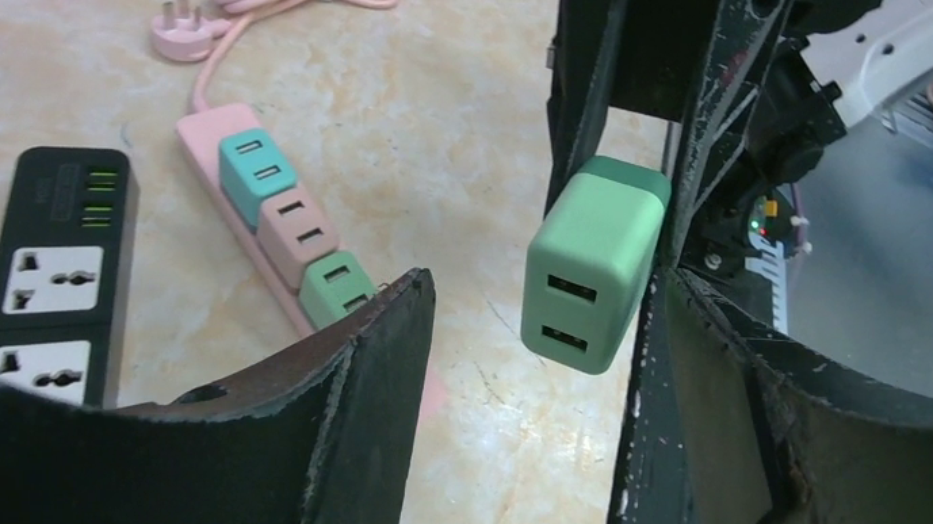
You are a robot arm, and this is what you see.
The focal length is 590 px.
Sliding the green USB charger plug toward the black power strip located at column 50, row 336? Push it right or left, as the camera sees it?
Answer:
left
If the robot must leave behind whichever item appears nearer the top of the photo, which of the green USB charger plug or the black power strip does it take?
Answer:
the black power strip
Someone who gets it wrong says the black power strip is on which side of the gripper in the camera view, right or left?
Answer:
right
Making a collage where they overlap and the real depth order is kept, which of the green USB charger plug or the black power strip goes behind?
Answer:
the black power strip
